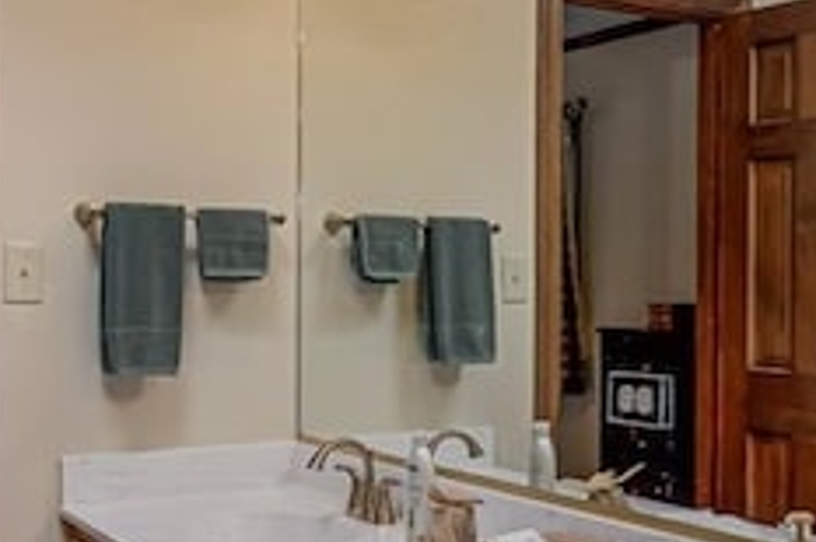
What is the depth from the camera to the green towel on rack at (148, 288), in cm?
268.0
